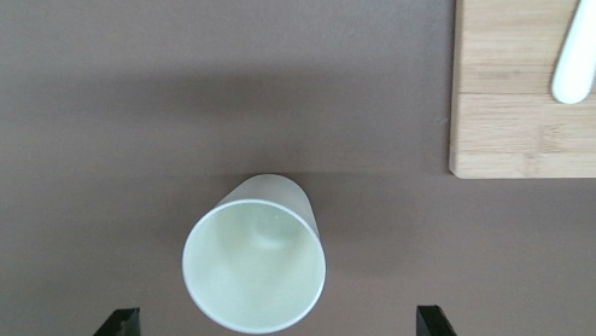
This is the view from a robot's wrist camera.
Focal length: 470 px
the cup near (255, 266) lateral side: Left.
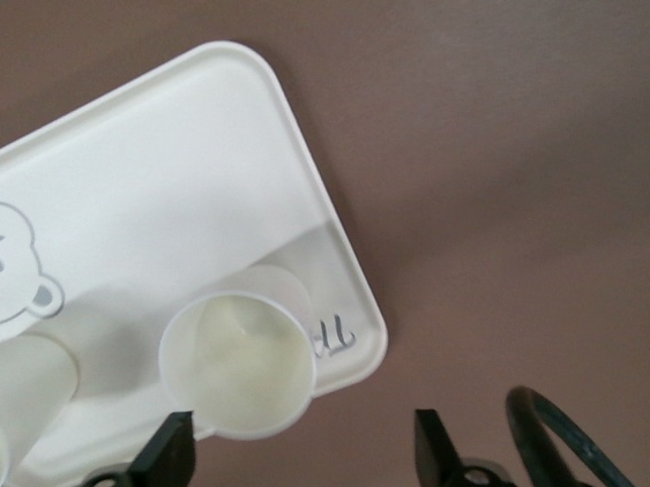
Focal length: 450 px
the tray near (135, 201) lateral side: Left.
